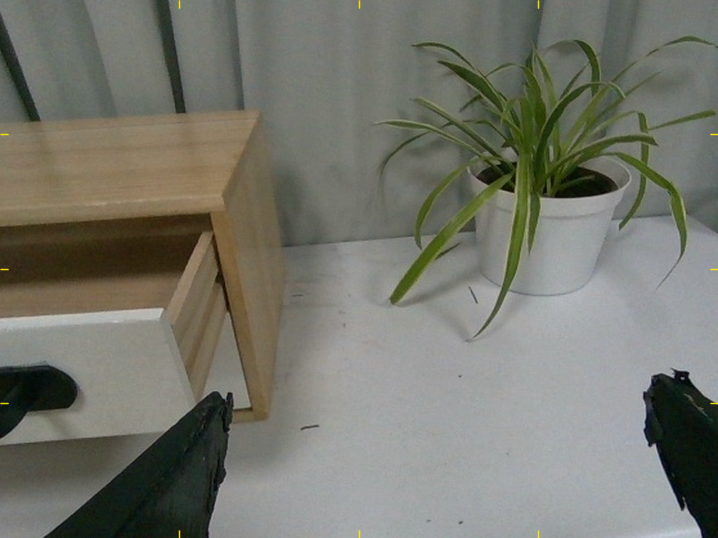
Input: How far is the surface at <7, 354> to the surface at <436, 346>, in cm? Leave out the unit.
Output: 37.6
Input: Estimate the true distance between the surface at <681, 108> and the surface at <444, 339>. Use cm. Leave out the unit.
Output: 44.5
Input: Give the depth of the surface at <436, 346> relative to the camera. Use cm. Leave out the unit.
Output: 52.7
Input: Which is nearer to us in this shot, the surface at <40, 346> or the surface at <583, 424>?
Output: surface at <40, 346>
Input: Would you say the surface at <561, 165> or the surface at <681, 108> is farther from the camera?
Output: surface at <681, 108>
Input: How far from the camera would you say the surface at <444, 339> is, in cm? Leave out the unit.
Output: 53.7
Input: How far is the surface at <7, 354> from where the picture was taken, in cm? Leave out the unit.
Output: 25.1
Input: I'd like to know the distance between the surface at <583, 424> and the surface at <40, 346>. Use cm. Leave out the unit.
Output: 39.9
